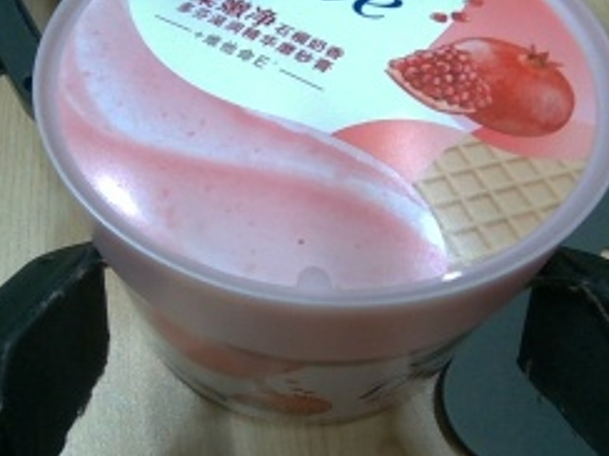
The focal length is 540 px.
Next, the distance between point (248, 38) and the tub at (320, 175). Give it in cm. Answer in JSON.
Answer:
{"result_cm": 2.6}
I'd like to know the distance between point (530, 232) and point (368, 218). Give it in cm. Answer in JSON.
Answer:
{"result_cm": 2.1}
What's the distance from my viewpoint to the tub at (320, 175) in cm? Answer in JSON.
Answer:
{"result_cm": 6.9}
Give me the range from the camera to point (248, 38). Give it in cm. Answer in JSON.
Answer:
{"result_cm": 8.1}
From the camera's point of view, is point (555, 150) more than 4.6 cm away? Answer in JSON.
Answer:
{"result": true}
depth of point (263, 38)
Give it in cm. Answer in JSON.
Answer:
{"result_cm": 8.1}
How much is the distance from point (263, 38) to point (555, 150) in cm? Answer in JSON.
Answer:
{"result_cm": 4.4}
